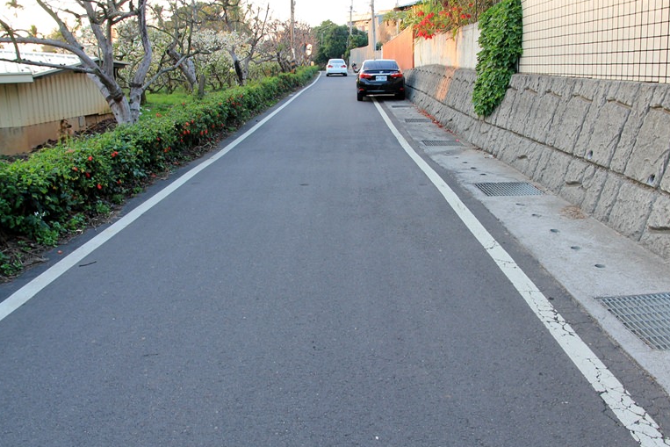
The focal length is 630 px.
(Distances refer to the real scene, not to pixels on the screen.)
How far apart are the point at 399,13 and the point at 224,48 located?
12590 millimetres

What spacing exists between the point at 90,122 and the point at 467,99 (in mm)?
14370

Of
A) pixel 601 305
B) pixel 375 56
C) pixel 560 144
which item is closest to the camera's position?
pixel 601 305

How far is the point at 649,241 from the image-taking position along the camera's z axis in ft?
17.5

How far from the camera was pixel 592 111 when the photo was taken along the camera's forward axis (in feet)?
23.4

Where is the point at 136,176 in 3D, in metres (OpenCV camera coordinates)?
(-2.69, -0.65, 8.51)

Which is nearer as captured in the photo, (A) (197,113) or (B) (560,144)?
(B) (560,144)

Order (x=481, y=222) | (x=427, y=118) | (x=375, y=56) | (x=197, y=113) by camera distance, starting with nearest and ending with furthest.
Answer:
(x=481, y=222), (x=197, y=113), (x=427, y=118), (x=375, y=56)

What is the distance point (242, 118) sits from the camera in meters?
17.0

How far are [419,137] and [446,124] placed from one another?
74.2 inches

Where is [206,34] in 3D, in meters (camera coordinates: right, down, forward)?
(-6.46, -9.52, 31.37)

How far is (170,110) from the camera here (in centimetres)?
1332

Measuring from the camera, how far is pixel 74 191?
270 inches

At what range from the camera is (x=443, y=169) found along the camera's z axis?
31.3ft

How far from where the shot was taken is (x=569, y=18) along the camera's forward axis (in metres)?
8.26

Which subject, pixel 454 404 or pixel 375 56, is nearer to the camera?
pixel 454 404

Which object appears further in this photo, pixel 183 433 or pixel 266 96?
pixel 266 96

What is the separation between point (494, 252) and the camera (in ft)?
18.2

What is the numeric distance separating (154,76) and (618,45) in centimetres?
1119

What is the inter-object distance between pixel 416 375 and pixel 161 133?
7458 millimetres

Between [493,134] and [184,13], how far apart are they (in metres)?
9.42

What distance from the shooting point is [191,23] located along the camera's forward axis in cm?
1465

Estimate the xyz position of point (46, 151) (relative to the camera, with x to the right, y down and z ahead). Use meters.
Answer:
(-3.32, -0.83, 7.24)
